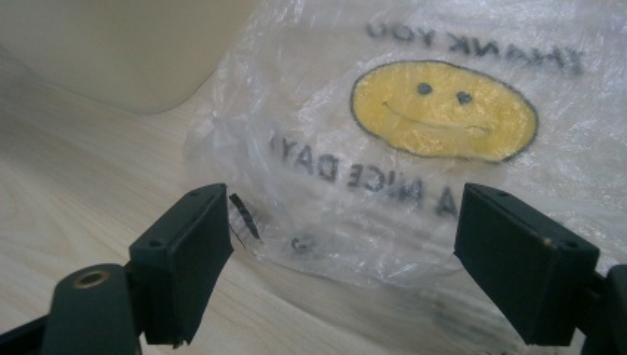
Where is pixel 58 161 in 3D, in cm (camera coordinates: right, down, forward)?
(-14.8, -0.9, 18.5)

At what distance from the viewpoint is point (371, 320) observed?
122 mm

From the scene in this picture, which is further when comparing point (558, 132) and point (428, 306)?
point (558, 132)

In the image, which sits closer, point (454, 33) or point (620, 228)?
point (620, 228)

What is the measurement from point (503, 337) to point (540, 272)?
2.48 inches

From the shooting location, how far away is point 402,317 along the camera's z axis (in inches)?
4.76

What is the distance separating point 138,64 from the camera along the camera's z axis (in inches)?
6.63

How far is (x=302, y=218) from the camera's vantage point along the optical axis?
0.147 metres

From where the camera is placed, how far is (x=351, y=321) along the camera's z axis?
12.2cm

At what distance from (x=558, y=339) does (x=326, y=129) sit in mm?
128

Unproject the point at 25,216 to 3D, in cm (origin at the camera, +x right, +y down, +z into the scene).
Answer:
(-15.1, 2.1, 16.8)

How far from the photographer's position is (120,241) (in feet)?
0.503

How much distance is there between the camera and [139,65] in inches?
6.68

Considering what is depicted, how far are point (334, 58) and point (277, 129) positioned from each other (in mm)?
62

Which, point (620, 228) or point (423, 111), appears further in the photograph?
point (423, 111)

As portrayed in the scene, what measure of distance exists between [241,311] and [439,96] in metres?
0.143

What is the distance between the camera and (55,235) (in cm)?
16.0

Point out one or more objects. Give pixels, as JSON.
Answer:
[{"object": "clear smiley bag", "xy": [442, 111]}]
